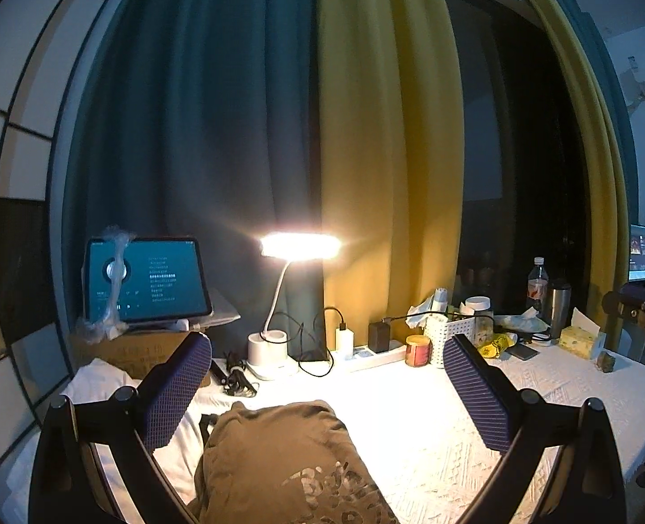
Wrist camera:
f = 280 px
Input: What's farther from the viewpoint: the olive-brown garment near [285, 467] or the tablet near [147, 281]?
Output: tablet
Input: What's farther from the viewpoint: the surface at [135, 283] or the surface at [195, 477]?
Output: surface at [135, 283]
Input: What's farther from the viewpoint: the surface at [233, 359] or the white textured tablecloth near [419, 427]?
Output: surface at [233, 359]
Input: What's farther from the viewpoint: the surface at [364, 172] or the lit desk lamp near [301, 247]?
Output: surface at [364, 172]
